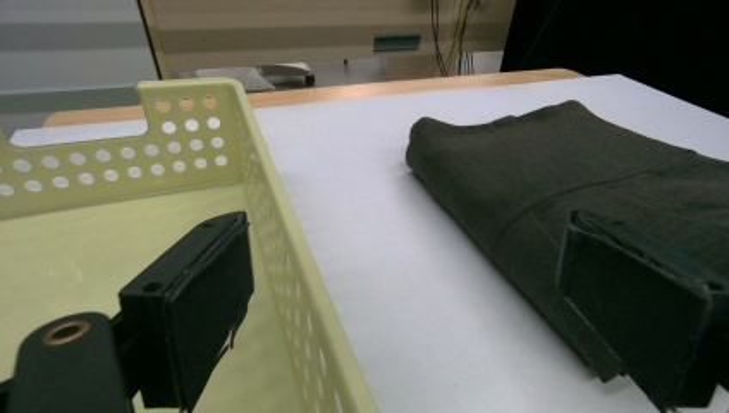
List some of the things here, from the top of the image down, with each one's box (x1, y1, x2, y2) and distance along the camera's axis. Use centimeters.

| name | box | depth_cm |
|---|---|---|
| green plastic basket | [0, 79, 377, 413] | 25.8 |
| folded dark cloth | [406, 102, 729, 410] | 9.2 |

